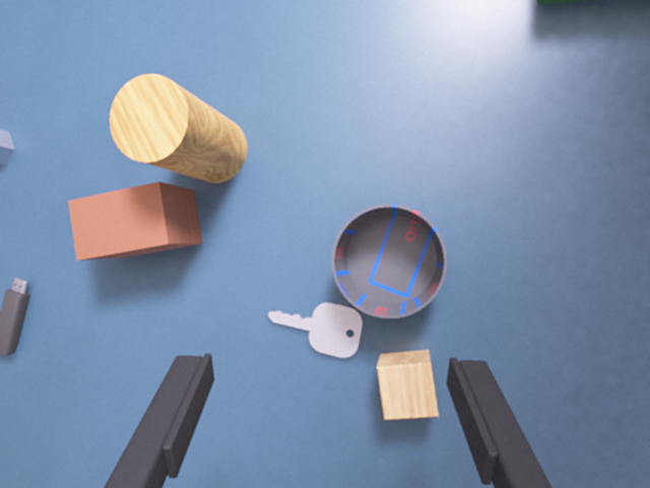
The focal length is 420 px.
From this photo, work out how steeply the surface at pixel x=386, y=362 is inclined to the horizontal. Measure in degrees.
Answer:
89
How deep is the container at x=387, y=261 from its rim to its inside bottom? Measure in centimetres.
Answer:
2.4
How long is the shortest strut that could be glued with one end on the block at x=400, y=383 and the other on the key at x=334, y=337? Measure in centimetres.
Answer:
1.1
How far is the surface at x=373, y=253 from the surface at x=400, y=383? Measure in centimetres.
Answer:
5.8
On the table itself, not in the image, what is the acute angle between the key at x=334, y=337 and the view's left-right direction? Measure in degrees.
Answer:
11
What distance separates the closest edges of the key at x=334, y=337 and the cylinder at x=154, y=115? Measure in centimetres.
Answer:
7.0
